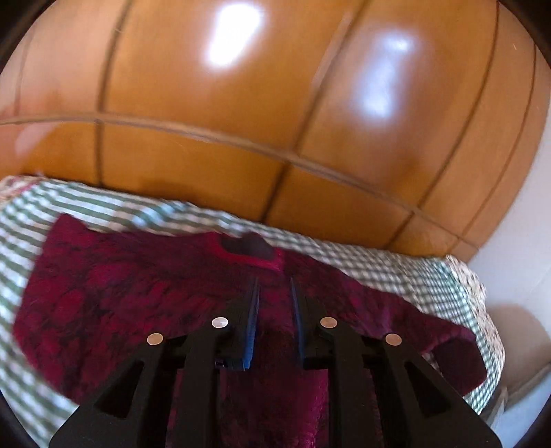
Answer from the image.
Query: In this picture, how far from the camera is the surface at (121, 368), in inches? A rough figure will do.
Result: ~2 inches.
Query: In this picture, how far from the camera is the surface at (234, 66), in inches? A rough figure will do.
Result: ~10 inches.
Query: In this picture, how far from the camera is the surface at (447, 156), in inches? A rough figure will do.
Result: ~14 inches.
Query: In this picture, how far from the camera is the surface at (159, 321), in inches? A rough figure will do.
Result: ~7 inches.
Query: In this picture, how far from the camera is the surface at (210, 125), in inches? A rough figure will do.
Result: ~13 inches.
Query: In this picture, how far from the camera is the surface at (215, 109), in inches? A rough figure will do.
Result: ~12 inches.
